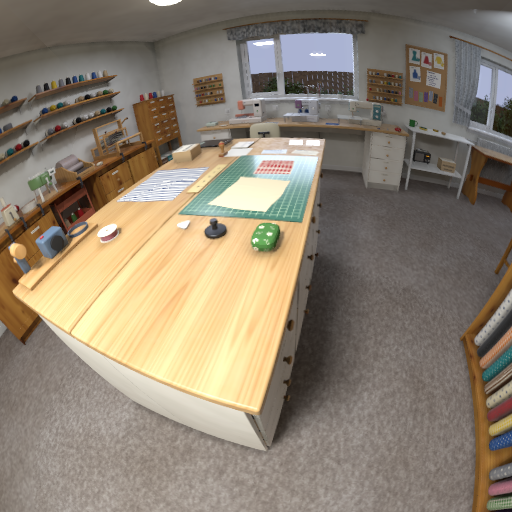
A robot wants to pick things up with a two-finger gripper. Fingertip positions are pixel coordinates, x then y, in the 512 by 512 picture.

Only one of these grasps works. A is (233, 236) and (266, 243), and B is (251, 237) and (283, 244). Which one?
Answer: B

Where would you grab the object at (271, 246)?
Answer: [[250, 237], [283, 244]]

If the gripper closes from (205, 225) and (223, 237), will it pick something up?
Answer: Yes

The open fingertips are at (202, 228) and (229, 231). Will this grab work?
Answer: Yes

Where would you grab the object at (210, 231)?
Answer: [[200, 233], [230, 227]]

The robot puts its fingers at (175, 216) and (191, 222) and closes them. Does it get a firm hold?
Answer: No

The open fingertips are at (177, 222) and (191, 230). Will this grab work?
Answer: Yes

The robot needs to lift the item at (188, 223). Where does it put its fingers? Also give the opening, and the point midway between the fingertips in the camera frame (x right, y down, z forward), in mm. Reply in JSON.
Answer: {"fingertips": [[177, 222], [193, 229]], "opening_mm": 78, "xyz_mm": [-200, -85, 675]}

